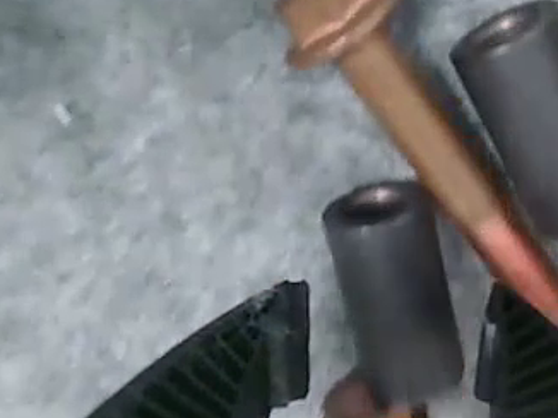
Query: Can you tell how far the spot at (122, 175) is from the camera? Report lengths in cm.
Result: Somewhere near 13.4 centimetres.
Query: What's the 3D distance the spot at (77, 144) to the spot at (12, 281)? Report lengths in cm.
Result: The distance is about 2.9 centimetres.
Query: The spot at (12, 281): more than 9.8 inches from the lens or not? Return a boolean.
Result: false
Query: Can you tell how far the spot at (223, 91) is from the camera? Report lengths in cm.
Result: About 12.8 centimetres from the camera.
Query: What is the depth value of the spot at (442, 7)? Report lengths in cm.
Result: That's 12.0 centimetres.
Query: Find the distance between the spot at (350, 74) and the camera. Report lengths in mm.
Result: Roughly 113 millimetres.
